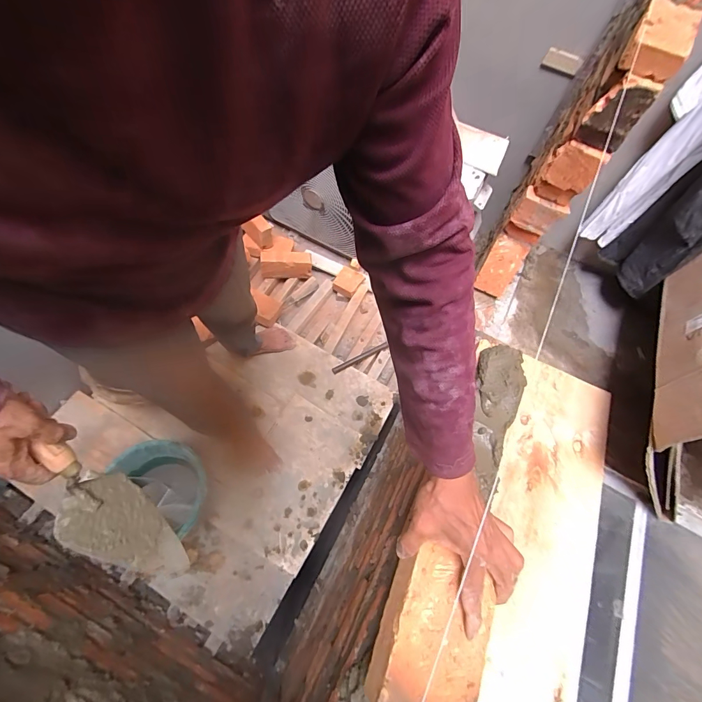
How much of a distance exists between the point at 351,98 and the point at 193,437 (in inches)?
48.36

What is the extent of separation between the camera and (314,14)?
0.570ft

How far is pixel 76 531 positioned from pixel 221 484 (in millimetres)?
750

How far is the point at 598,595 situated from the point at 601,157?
108.6 cm

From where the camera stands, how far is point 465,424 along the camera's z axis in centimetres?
37.9

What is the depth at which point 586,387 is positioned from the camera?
123.1 cm

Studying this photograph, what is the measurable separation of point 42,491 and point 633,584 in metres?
1.686

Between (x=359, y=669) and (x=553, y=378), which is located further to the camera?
(x=553, y=378)

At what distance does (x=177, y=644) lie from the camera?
86.9cm

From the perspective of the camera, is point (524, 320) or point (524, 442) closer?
point (524, 442)

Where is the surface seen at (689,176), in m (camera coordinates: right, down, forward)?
(0.886, -0.457, 0.951)

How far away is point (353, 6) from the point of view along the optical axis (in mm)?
172

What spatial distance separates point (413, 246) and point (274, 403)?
1.011 m

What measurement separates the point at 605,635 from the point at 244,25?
136.0 cm

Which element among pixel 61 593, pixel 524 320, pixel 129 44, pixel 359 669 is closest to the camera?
pixel 129 44

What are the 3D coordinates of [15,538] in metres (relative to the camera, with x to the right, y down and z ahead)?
(-0.835, 0.468, 0.906)

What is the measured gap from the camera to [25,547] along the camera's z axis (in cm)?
89.4

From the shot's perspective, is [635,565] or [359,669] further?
[635,565]

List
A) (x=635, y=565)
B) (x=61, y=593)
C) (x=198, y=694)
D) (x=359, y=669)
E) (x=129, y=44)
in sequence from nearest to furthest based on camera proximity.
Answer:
(x=129, y=44) → (x=359, y=669) → (x=198, y=694) → (x=61, y=593) → (x=635, y=565)

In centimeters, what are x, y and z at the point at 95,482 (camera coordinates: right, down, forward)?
(-32.9, 16.9, 46.8)

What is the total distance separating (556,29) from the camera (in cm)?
92.1

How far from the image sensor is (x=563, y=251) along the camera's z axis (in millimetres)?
1452

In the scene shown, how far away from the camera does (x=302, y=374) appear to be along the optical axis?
1264 mm
